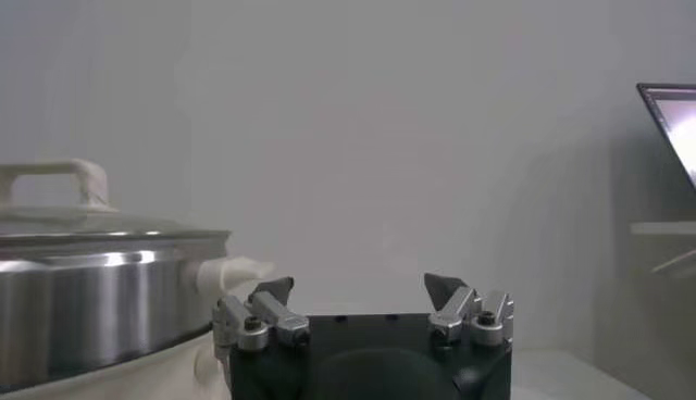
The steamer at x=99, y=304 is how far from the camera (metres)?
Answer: 0.193
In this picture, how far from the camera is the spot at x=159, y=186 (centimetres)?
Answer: 61.7
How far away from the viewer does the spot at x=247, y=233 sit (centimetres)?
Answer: 61.7
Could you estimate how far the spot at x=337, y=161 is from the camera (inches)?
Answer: 24.7
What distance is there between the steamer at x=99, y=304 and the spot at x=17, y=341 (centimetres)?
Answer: 3.5
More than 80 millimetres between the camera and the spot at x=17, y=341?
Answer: yes
